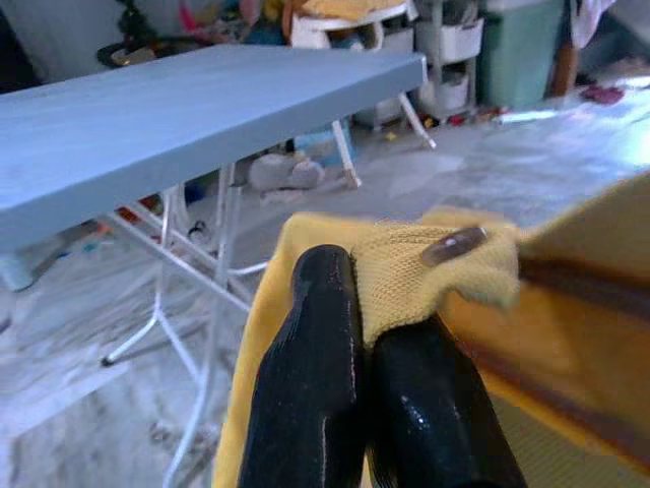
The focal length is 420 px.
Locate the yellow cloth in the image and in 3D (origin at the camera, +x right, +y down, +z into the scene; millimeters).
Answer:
[427, 268], at (16, 4, 70)

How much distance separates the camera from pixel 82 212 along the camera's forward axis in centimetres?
43.9

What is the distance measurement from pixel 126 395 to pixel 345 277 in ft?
3.92

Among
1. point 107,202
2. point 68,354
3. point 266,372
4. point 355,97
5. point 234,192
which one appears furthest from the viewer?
point 68,354

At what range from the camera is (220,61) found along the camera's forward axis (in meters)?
0.89

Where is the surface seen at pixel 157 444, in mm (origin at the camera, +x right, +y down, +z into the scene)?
(-395, 461, 944)

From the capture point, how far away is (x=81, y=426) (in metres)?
1.01

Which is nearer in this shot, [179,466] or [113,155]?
[113,155]

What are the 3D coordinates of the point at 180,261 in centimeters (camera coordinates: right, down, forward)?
(-27.0, 3.3, 74.3)

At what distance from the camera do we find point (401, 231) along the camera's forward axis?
81 mm

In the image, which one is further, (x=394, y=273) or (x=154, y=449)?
(x=154, y=449)

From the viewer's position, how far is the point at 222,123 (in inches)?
20.54

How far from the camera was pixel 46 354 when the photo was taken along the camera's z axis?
123.1 cm

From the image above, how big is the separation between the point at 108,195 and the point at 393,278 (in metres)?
0.46

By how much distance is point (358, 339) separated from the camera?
2.42 inches

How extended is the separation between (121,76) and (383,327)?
3.424 feet

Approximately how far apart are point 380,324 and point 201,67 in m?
0.93

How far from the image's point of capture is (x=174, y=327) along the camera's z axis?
1.26 metres
